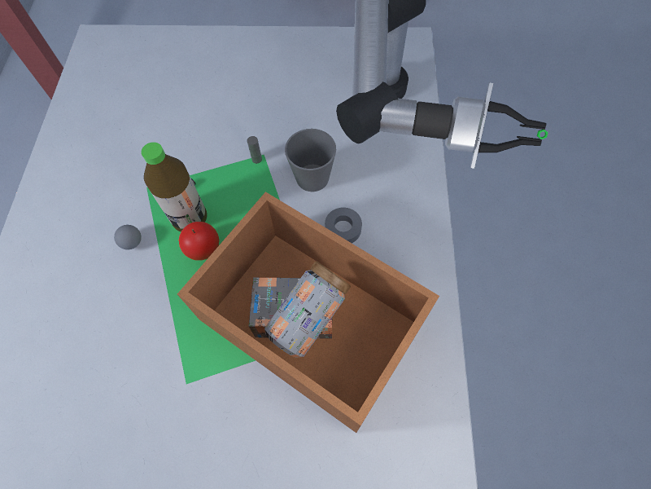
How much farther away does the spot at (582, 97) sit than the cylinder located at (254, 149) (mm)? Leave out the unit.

994

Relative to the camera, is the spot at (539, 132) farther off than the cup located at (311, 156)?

no

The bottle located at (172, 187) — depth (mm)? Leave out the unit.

701

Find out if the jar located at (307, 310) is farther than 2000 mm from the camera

no

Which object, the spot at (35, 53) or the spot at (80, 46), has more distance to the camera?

spot at (35, 53)

